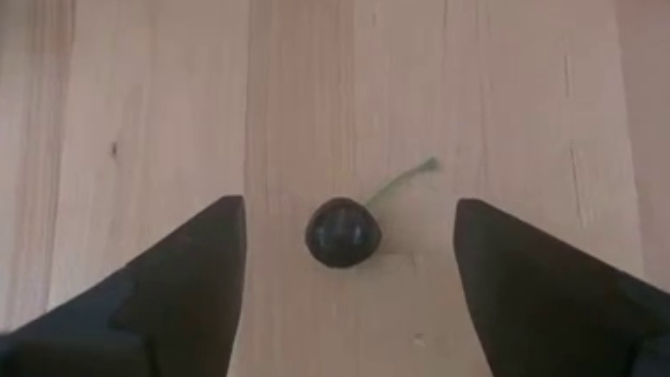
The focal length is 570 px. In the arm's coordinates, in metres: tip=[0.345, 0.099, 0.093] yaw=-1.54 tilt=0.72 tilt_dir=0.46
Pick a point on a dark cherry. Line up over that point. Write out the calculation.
Dark cherry: pixel (341, 233)
Spot straight below the gripper: (421, 272)
Offset right in the picture ≈ -0.024 m
Offset up in the picture ≈ 0.013 m
Picture right, in the arm's axes = (cos(yaw), sin(yaw)) = (cos(-1.54), sin(-1.54)) = (0.031, -1.000)
Picture up, in the arm's axes = (-sin(yaw), cos(yaw)) = (1.000, 0.031)
Move = offset right × picture right + offset up × picture up = -0.024 × (0.031, -1.000) + 0.013 × (1.000, 0.031) = (0.012, 0.024) m
Goal = tip + move = (0.345, 0.099) + (0.012, 0.024) = (0.357, 0.123) m
Distance to move = √(0.012² + 0.024²) = 0.027 m
Lined up before moving (within 0.02 m)? 0.027 ≥ 0.02, so no
